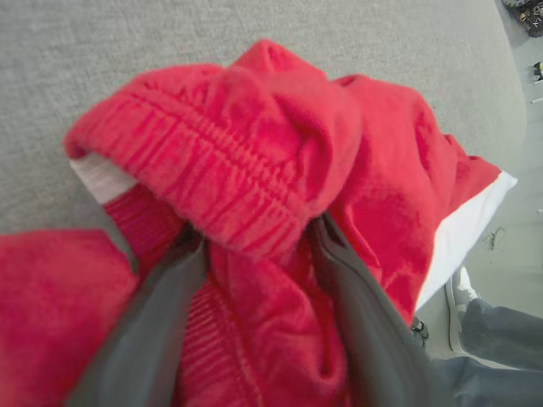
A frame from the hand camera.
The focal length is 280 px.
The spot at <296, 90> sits 3.2 inches from the camera.
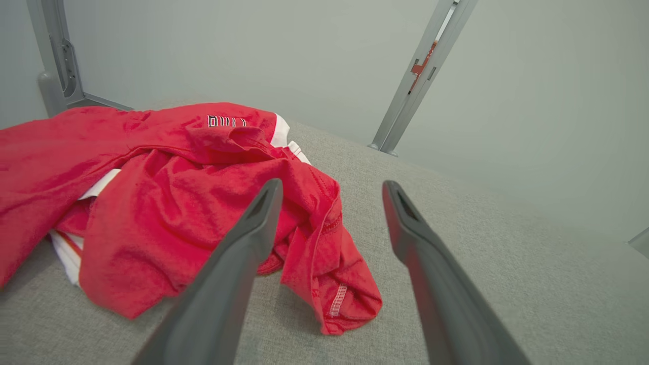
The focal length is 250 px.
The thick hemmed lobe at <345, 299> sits 7.5 inches from the camera.
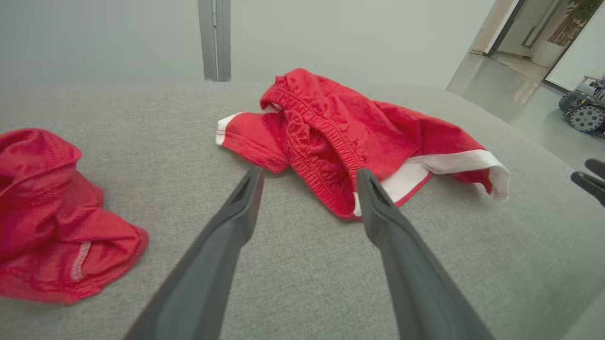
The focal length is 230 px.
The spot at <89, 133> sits 9.4 inches from the camera.
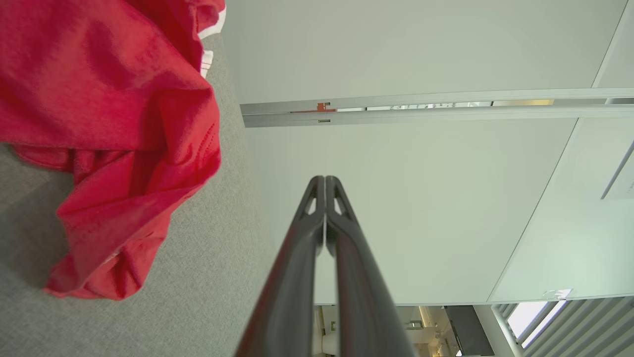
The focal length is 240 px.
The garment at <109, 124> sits 4.5 inches from the camera.
